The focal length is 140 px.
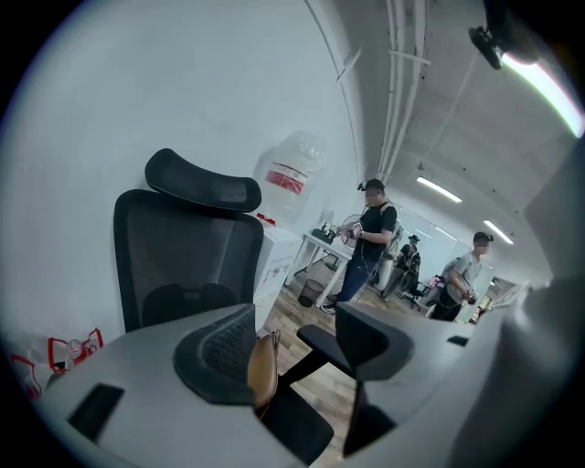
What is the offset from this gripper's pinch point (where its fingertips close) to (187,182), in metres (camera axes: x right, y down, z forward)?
(-0.318, -0.210, 0.225)

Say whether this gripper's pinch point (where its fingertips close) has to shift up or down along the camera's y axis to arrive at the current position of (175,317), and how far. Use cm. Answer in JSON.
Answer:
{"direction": "down", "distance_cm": 19.2}

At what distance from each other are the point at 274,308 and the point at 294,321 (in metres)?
0.239

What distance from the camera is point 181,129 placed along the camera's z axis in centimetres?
31.3

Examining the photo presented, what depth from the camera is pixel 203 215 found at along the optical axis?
17.01 inches

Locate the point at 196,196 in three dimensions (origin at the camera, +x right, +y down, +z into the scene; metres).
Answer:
(-0.285, -0.116, 0.353)

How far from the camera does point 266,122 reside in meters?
0.555

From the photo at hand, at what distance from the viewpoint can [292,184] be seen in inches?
23.65

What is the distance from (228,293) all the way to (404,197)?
15.698 ft

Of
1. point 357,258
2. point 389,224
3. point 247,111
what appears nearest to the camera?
point 247,111

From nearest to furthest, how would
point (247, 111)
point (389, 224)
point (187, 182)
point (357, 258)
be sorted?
point (187, 182) → point (247, 111) → point (389, 224) → point (357, 258)

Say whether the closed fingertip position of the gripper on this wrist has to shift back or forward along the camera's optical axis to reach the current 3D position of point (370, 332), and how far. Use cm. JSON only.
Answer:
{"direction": "back", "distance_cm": 5.6}

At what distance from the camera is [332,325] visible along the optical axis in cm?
138.2

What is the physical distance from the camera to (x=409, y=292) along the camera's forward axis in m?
3.044

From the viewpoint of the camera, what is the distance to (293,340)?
1.024 metres

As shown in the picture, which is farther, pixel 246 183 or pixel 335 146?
pixel 335 146

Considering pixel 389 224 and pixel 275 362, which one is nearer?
pixel 275 362

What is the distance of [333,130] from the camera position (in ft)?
3.446

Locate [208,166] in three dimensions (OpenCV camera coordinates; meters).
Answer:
(-0.333, -0.271, 0.464)

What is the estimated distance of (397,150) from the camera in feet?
6.395

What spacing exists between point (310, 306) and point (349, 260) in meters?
0.720

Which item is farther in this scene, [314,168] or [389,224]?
[389,224]

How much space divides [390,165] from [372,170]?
33.65 inches

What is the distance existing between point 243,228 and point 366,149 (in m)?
2.872

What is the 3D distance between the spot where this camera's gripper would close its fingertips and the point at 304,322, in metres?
1.454

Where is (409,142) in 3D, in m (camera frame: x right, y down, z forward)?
(2.637, -2.114, 2.213)

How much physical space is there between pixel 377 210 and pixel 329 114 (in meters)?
1.025
